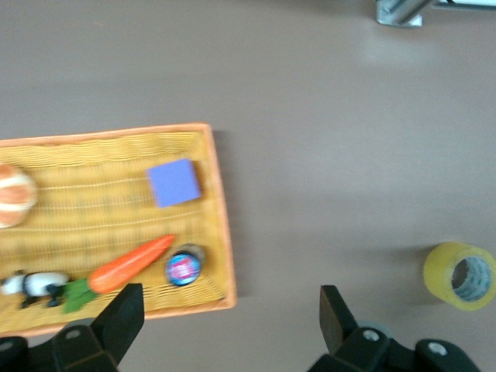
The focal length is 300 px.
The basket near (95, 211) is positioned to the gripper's left.
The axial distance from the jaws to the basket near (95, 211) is 33 centimetres.
